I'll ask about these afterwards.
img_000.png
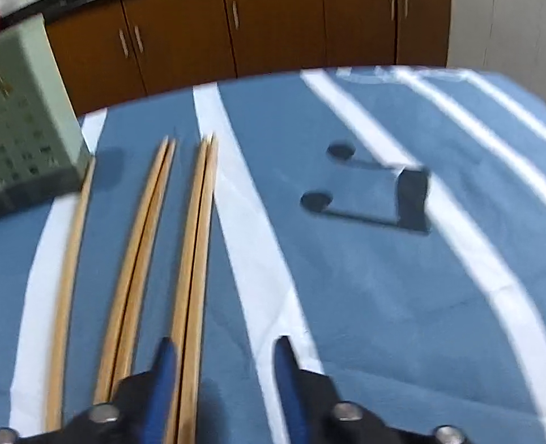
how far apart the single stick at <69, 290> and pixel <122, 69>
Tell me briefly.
Somewhere around 1283 mm.
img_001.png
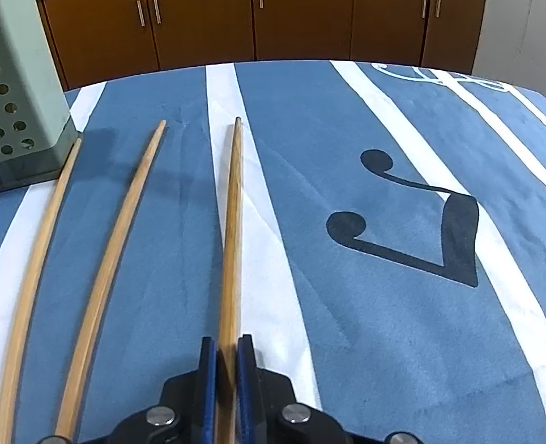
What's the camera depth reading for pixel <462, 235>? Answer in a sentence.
It's 174 mm away.
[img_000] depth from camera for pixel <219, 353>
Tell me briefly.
149 mm or so.
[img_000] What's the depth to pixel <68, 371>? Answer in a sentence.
That's 139 mm.
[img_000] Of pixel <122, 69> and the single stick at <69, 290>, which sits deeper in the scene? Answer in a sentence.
Pixel <122, 69> sits farther back.
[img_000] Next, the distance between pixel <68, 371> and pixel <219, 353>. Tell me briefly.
Best guess: 79 mm.
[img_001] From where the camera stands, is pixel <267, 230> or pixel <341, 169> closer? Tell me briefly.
pixel <267, 230>
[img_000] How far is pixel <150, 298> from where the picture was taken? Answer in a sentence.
That's 172 mm.
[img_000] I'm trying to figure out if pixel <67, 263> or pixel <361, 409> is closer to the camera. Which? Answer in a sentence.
I'd say pixel <361, 409>.
